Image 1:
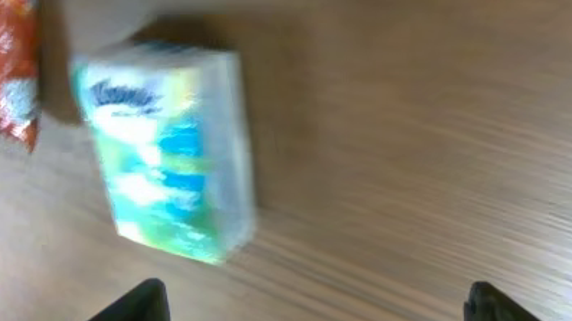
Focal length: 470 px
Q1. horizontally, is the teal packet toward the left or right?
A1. left

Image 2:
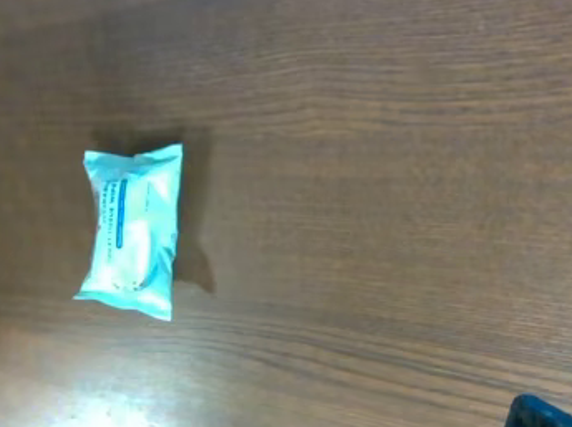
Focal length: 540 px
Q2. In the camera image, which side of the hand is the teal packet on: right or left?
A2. left

